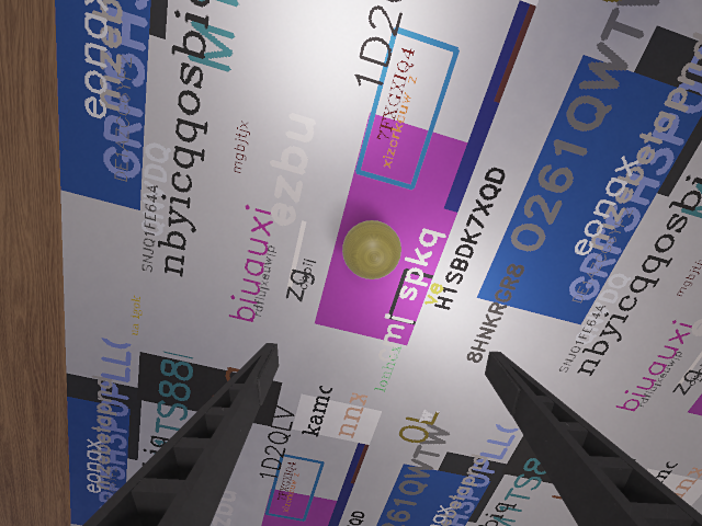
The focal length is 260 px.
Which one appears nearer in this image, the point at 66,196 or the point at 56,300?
the point at 66,196

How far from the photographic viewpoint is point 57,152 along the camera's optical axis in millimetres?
980

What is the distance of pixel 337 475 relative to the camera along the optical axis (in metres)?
0.286

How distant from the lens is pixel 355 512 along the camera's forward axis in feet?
0.992

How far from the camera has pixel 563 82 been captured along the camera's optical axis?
0.184 metres

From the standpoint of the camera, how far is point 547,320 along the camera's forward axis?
0.772 ft

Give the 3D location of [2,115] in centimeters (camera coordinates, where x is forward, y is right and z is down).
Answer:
(94.4, -124.1, -52.6)

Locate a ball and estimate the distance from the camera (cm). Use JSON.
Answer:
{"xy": [372, 250], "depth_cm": 17.3}

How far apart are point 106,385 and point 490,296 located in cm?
36.3

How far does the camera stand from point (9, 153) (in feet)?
3.213

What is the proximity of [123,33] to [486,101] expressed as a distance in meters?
0.248

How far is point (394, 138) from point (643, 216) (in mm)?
208

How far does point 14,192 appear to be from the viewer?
1018mm

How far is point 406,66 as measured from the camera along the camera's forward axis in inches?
7.09

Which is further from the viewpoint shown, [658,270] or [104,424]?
[104,424]

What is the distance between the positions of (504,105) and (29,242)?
1667 millimetres

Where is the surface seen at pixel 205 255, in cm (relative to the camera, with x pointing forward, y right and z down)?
(21.6, -11.9, -0.6)

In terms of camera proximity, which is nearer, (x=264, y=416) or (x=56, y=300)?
(x=264, y=416)
